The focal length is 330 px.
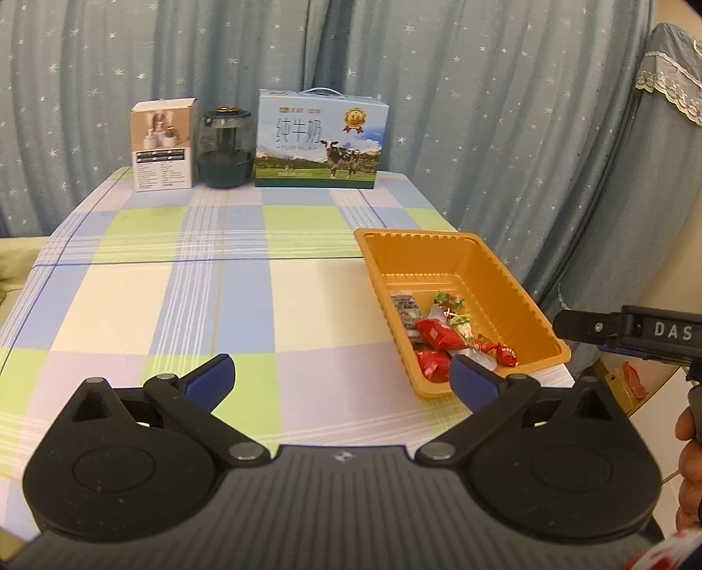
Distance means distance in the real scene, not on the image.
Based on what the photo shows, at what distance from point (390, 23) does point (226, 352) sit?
0.87 m

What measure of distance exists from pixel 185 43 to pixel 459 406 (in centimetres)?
94.0

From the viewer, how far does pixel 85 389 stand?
0.226 feet

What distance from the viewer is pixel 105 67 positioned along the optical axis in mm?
559

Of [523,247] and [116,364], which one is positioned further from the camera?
[523,247]

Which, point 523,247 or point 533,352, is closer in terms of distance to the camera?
point 533,352

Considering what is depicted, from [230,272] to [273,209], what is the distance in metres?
0.20

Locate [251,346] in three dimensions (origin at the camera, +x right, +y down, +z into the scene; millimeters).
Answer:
(-104, 77, 356)

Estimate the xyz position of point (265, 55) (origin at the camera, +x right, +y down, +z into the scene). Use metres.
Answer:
(-0.182, -0.526, 0.632)

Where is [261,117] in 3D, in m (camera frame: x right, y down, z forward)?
(-0.163, -0.324, 0.592)

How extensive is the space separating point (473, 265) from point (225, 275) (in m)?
0.38

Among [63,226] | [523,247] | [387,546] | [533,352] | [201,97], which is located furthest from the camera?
[523,247]

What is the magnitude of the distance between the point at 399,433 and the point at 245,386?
0.16 metres

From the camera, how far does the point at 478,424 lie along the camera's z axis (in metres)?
0.07

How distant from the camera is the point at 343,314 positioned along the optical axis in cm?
42.0

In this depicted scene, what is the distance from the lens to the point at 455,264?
0.52 metres

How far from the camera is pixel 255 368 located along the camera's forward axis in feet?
1.10

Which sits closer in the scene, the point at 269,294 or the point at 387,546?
the point at 387,546

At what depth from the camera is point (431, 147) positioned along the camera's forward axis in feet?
3.06

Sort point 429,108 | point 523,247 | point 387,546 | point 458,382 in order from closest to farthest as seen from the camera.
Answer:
1. point 387,546
2. point 458,382
3. point 429,108
4. point 523,247

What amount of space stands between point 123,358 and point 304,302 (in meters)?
0.24

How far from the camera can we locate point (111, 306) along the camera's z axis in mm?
357

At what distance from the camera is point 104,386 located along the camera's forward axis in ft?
0.24
